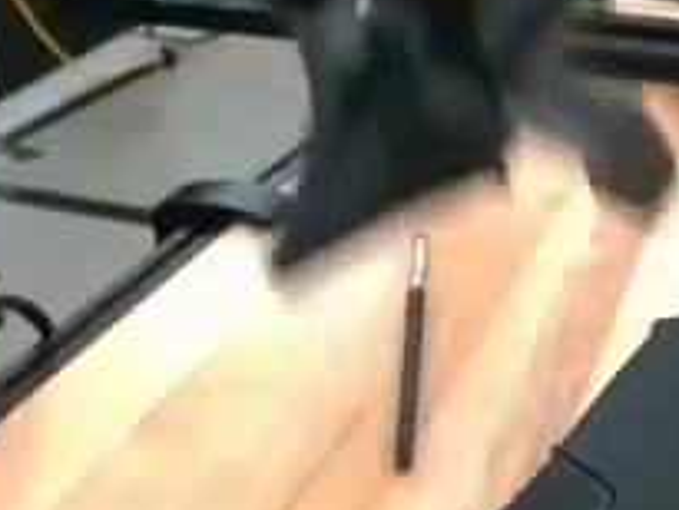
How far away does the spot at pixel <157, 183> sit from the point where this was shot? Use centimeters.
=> The spot at pixel <157, 183> sits about 255.1 centimeters away.
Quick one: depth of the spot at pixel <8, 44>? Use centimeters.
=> Depth: 289.6 centimeters.
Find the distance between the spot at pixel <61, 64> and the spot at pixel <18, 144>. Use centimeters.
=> That's roughly 41.5 centimeters.
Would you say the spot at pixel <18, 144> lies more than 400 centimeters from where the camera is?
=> nope
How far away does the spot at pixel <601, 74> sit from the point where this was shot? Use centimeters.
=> Around 64.7 centimeters.
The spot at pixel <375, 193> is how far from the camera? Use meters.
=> About 0.338 meters from the camera.
